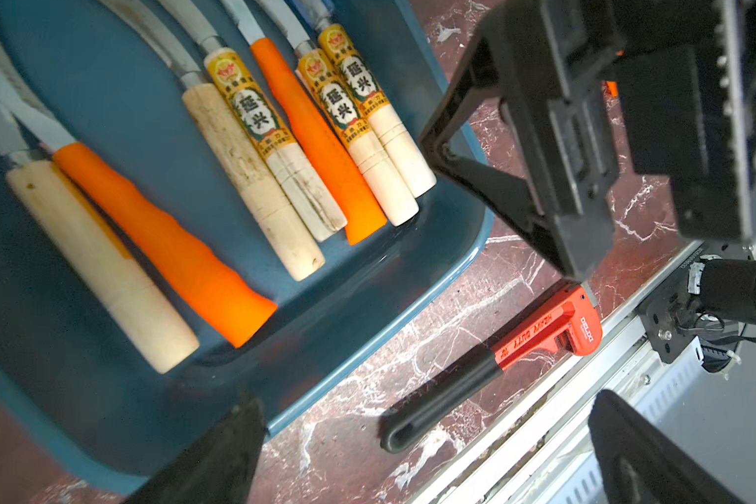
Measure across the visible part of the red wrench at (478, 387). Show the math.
Physical size ≈ 21.4 cm
Opposite edges: (386, 450), (595, 308)
Apparent size = √((595 − 386)² + (450 − 308)²) = 253 px
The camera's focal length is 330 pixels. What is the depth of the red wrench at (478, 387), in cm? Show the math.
Depth = focal length × physical size / apparent size = 330 × 21.4 / 253 = 27.9 cm
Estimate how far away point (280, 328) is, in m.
0.229
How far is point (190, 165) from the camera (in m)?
0.216
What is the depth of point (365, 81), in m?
0.238
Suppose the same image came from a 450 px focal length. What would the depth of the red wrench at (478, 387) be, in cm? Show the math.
Depth = focal length × physical size / apparent size = 450 × 21.4 / 253 = 38.1 cm
